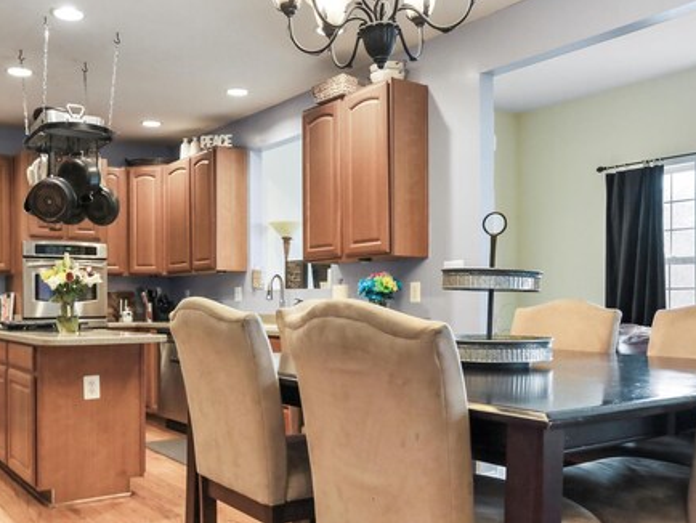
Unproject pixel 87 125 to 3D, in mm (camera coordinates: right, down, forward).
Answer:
(-1339, -694, 3737)

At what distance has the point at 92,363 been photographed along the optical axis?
3650 mm

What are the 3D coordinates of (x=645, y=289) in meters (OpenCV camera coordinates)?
(2.28, 0.22, 5.63)

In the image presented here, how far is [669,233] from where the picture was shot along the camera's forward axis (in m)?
5.80

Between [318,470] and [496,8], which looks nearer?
[318,470]

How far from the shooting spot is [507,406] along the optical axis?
1.35m

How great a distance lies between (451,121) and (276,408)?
8.37ft

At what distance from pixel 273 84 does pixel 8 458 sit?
114 inches

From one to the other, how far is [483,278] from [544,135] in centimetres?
494

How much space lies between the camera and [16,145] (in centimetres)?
638

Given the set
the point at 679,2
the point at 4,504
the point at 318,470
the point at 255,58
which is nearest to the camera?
the point at 318,470

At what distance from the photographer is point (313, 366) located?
1.58m

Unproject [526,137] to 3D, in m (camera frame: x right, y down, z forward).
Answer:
(1.62, -1.12, 6.69)

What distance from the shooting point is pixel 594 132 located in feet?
20.1

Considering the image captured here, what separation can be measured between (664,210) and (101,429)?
449 centimetres

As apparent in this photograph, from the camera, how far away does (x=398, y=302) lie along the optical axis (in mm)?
4381

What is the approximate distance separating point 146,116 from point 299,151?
1.27 meters

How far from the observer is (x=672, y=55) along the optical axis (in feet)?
16.9

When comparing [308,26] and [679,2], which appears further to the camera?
[308,26]

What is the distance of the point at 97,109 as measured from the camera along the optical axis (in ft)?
18.7

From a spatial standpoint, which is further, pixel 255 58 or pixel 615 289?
pixel 615 289

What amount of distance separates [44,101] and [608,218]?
4458 millimetres

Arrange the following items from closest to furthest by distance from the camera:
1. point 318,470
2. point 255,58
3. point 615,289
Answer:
1. point 318,470
2. point 255,58
3. point 615,289
